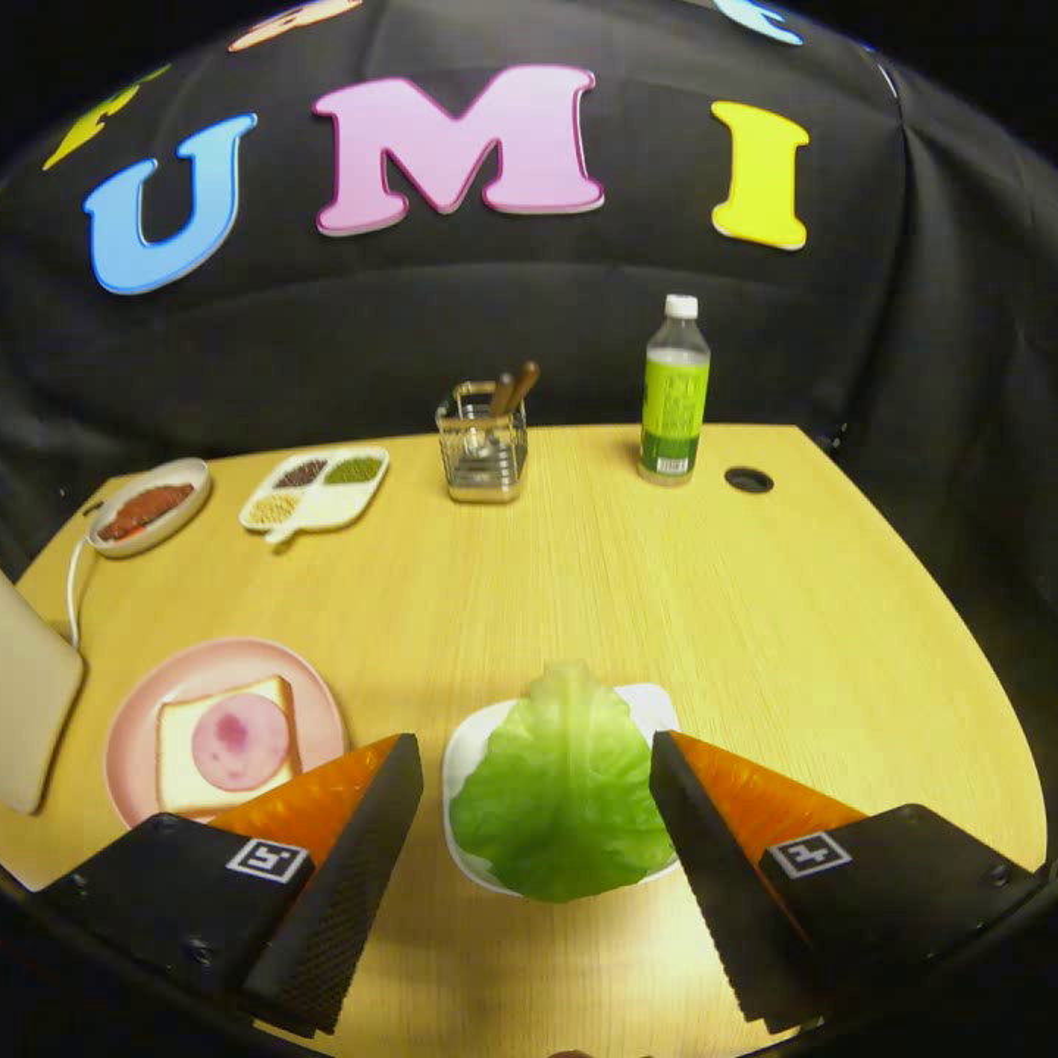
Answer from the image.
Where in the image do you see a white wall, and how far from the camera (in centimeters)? No white wall in view.
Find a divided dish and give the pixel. (316, 490)
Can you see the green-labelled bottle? Yep.
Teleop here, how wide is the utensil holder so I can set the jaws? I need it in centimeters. Approx. 8.4 centimetres.
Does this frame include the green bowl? Nope.
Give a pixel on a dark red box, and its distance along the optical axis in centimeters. Can't see any dark red box.
